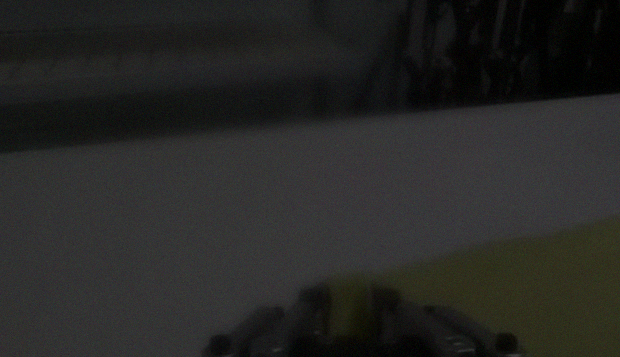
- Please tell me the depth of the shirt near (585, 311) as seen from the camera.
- roughly 22.0 cm
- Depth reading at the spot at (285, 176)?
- roughly 34.5 cm
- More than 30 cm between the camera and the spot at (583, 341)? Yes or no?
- no
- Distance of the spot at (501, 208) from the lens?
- roughly 30.6 cm
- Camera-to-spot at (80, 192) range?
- roughly 32.3 cm
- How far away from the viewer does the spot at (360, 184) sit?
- roughly 33.5 cm
